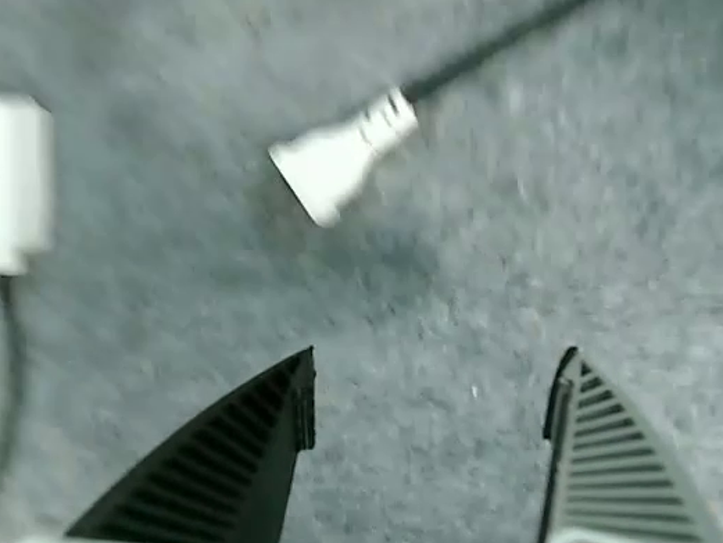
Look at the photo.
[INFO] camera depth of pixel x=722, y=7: 6.0 in
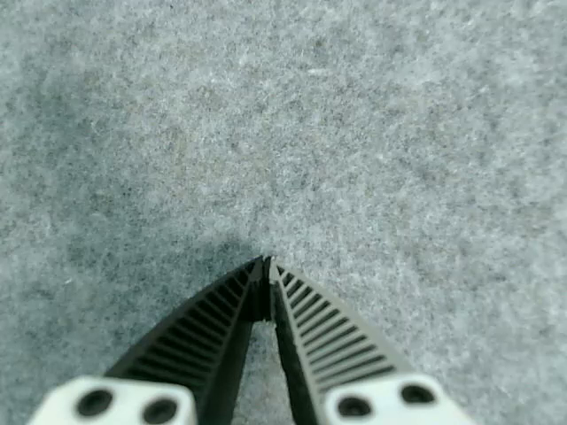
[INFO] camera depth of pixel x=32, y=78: 6.2 in
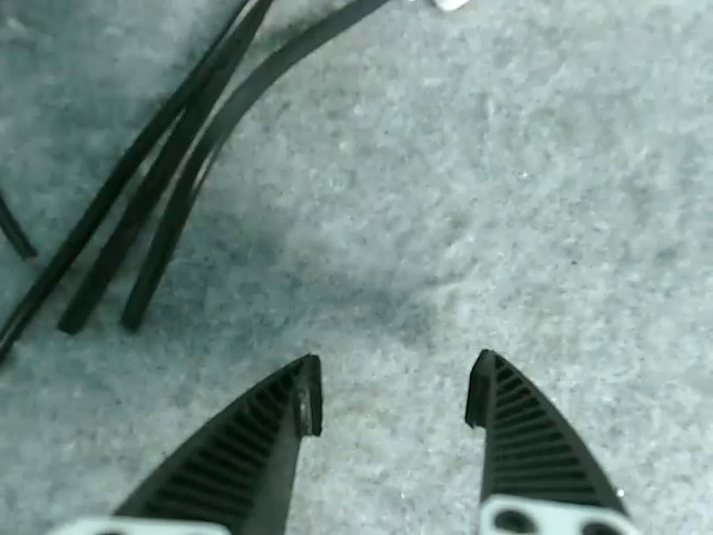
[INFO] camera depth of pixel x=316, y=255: 5.8 in
